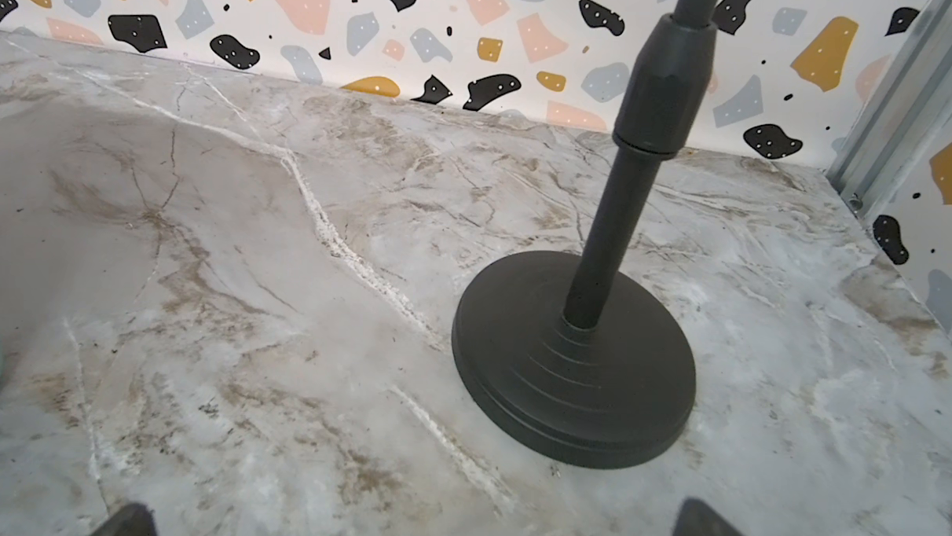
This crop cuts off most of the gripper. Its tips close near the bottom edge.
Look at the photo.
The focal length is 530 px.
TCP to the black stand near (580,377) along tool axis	11 centimetres.
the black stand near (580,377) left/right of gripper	Right.
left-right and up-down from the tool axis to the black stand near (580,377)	Right by 7 centimetres / down by 7 centimetres.
